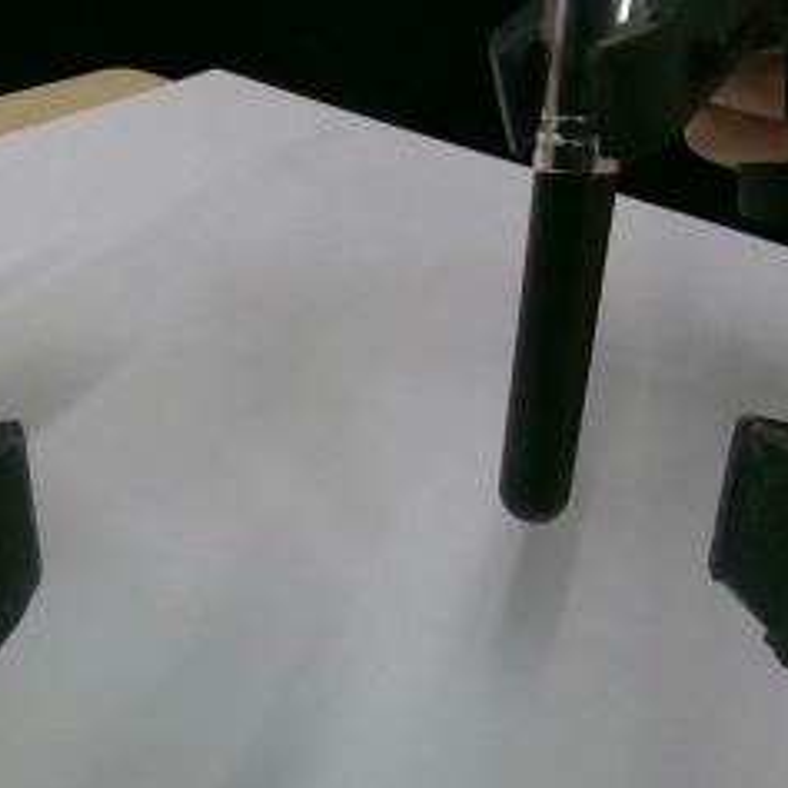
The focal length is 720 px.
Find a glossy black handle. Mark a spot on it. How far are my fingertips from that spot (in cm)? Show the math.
Where the fingertips would meet: pixel (365, 446), depth ≈ 11.4 cm
Glossy black handle: pixel (573, 197), depth ≈ 14.1 cm
Ahead = object depth − fingertip depth = 14.1 − 11.4 = 2.7 cm
Right of the fingertips ≈ 4.3 cm
Down from the fingertips ≈ -4.7 cm
Straight-line distance = √(ahead² + right² + down²) = √(2.7² + 4.3² + (-4.7)²) = 6.9 cm
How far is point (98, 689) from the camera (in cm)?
18.5
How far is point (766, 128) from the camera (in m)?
0.20
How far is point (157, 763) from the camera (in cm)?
17.3
